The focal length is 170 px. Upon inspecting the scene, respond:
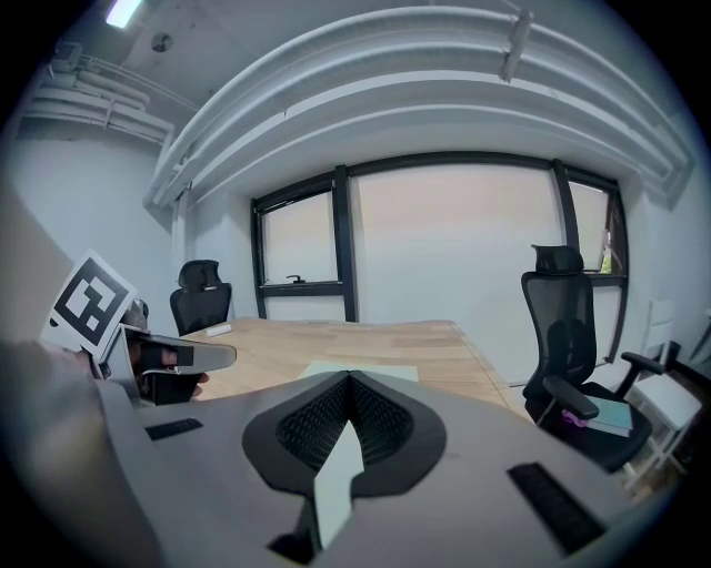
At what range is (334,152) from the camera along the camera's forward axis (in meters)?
0.88

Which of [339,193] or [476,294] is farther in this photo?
[339,193]

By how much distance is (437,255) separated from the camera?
976 millimetres

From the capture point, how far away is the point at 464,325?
959 mm

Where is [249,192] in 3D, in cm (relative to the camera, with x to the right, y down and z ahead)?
(-87.4, -81.7, 119.7)

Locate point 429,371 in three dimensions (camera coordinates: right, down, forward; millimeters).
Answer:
(195, 210, 378)

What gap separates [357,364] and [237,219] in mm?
1450

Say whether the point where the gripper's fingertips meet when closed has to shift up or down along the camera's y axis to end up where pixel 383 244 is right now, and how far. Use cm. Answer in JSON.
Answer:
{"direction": "up", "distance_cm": 33.8}

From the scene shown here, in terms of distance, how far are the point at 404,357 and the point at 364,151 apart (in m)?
1.14

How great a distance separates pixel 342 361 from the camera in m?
0.47

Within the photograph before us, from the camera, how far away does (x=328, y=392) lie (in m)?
0.09

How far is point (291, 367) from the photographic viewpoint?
0.45 m

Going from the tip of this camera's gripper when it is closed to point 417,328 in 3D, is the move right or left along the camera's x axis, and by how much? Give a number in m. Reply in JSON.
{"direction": "right", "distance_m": 0.280}

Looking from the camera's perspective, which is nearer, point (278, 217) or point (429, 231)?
point (429, 231)

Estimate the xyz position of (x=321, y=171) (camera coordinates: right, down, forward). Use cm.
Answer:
(-22.0, -85.0, 107.4)

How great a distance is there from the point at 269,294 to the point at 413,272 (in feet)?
3.83

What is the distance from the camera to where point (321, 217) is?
1.18m

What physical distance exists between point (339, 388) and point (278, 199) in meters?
1.50

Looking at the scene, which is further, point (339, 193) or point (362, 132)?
point (339, 193)

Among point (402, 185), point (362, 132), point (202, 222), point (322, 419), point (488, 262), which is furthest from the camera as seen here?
point (202, 222)

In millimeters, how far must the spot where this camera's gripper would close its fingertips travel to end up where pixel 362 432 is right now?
45

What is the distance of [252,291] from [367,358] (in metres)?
1.28

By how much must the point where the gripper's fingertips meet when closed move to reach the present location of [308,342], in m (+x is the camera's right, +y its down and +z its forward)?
(-0.162, 0.159, 0.522)

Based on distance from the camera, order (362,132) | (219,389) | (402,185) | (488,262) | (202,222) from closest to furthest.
1. (219,389)
2. (362,132)
3. (488,262)
4. (402,185)
5. (202,222)

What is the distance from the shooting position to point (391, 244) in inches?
41.71

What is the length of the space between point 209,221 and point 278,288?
0.94 meters

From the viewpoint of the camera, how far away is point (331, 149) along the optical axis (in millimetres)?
846
